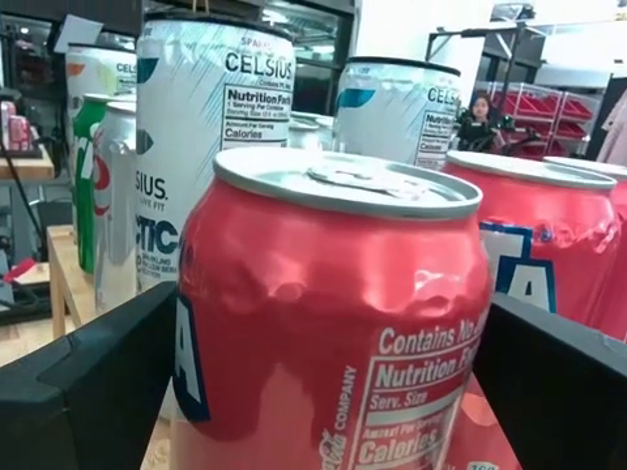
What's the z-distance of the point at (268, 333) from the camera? 65mm, roughly.
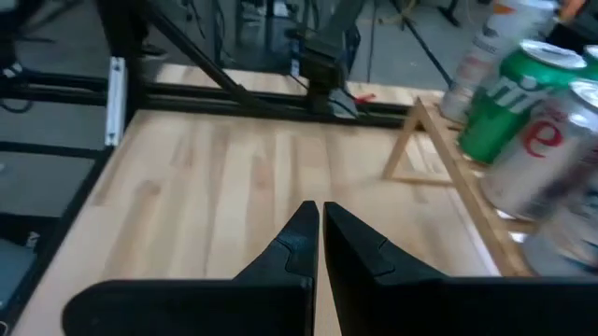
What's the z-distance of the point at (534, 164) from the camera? 251mm, roughly.
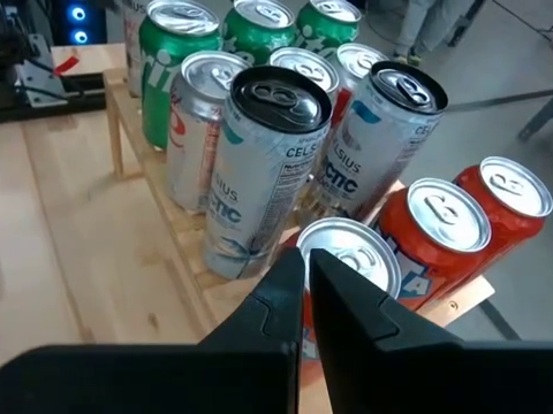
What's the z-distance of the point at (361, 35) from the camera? 2881mm, roughly.
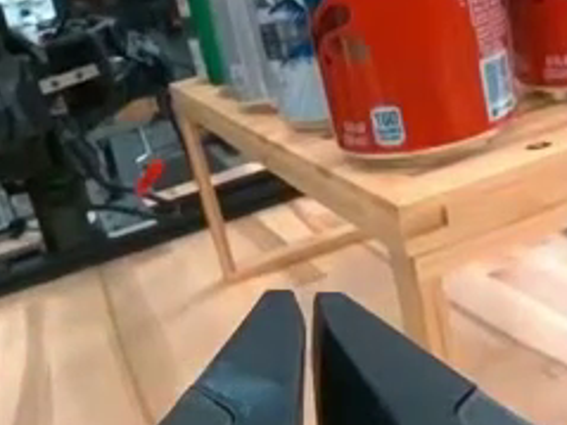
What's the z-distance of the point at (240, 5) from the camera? 399mm, roughly.
